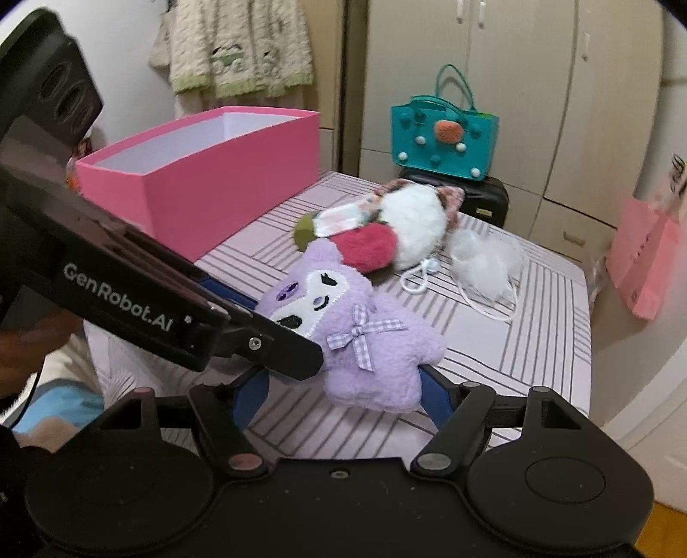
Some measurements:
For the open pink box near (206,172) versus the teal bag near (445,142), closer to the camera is the open pink box.
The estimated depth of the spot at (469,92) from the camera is 80.9 centimetres.
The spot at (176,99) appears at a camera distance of 82.1 centimetres.
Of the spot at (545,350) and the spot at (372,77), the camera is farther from the spot at (372,77).
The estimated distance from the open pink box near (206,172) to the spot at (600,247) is 129.2 centimetres.
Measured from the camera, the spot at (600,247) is 90.5 centimetres away.
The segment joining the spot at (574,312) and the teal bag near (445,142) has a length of 69.2 centimetres.
